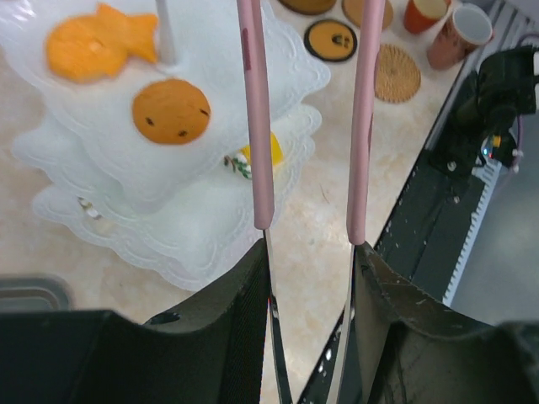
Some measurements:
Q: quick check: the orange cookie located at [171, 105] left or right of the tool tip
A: left
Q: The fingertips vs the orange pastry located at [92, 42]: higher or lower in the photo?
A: lower
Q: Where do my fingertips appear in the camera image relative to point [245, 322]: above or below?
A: above
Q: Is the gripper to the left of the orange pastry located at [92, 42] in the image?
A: no
